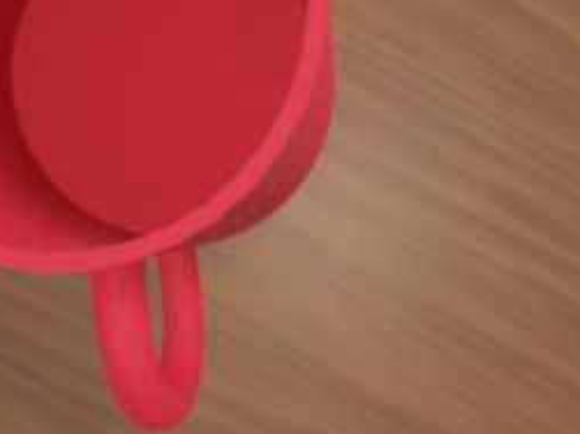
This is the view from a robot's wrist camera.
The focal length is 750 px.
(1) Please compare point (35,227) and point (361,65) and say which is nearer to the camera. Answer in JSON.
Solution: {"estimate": "point (35,227)"}
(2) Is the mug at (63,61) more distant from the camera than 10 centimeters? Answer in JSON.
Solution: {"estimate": true}
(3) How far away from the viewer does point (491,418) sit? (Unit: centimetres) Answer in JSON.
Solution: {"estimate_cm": 20.0}
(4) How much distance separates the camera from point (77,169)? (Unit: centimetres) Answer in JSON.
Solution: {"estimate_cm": 20.3}
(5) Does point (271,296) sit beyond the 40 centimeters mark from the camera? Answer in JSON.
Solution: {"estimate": false}
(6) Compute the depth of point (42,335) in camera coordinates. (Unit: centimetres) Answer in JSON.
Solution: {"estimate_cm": 20.9}
